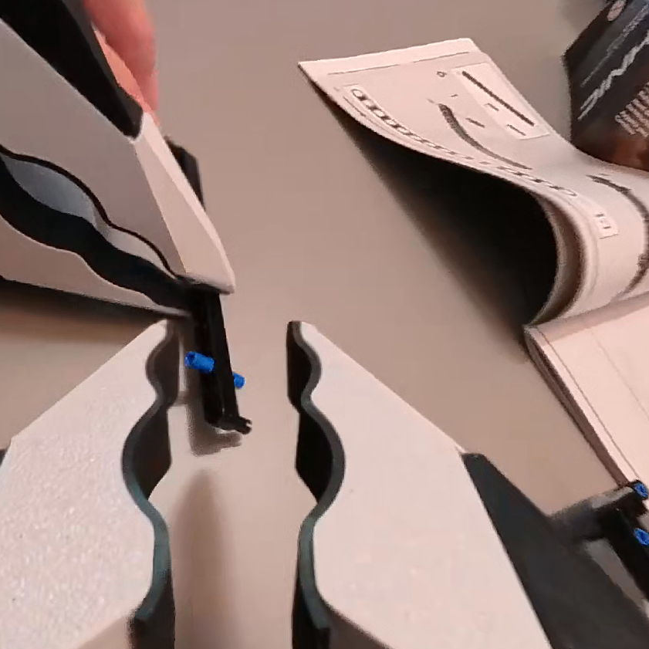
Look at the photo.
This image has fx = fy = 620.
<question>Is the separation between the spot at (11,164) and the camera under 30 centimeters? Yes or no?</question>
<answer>yes</answer>
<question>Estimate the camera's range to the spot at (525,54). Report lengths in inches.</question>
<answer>15.9</answer>
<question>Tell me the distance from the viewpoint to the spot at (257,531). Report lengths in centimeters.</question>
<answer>17.9</answer>
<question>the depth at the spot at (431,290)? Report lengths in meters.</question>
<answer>0.264</answer>
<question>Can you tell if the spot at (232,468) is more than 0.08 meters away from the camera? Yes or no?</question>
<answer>yes</answer>
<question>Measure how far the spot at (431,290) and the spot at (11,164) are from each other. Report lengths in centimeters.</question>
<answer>16.4</answer>
